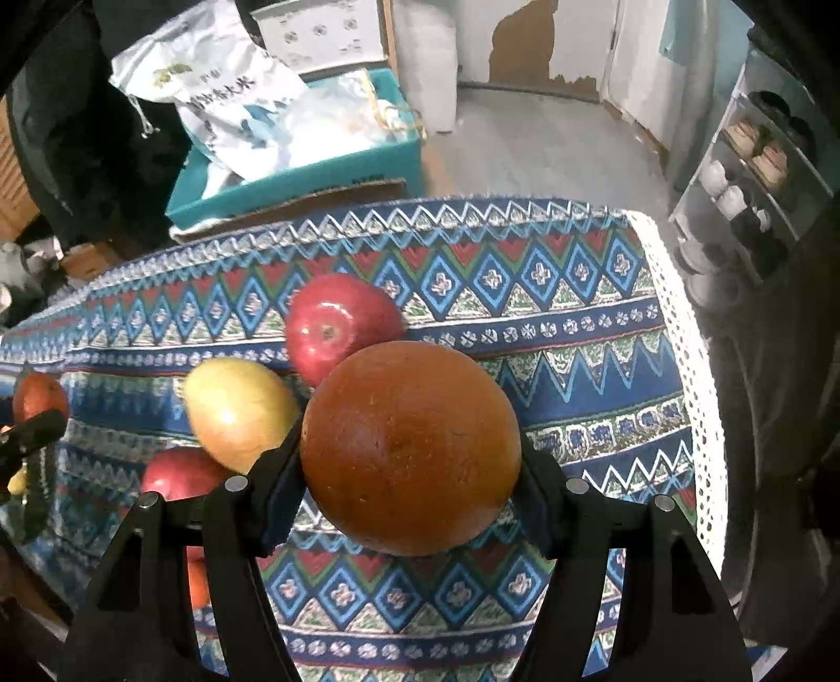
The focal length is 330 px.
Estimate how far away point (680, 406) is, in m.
0.156
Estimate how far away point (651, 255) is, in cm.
19.6
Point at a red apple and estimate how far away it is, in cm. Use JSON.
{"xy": [339, 313], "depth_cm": 16.1}
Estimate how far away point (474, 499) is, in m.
0.074
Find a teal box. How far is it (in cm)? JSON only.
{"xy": [395, 159], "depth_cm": 34.0}
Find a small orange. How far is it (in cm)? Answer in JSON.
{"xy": [412, 450], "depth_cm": 7.3}
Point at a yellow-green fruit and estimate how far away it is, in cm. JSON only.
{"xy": [240, 408], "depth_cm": 14.4}
